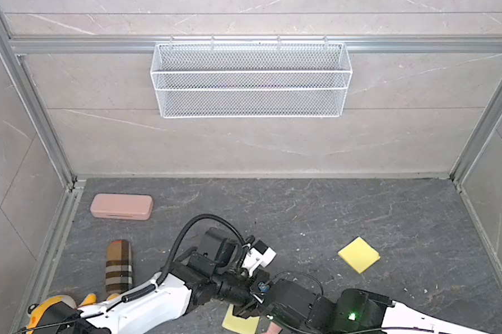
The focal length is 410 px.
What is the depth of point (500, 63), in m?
1.00
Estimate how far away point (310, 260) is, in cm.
105.0
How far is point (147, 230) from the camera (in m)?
1.11
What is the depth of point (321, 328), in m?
0.55
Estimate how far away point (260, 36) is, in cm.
93.0
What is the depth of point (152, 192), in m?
1.20
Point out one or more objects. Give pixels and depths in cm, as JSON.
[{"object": "brown plaid cylinder", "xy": [119, 254], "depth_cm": 102.0}, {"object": "white wire mesh basket", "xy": [279, 85], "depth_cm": 90.2}, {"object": "pink eraser case", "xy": [137, 207], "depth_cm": 113.2}]
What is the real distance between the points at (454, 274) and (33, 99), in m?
1.15
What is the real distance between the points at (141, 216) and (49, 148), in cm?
32.6
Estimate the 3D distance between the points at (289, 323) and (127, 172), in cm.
86.9
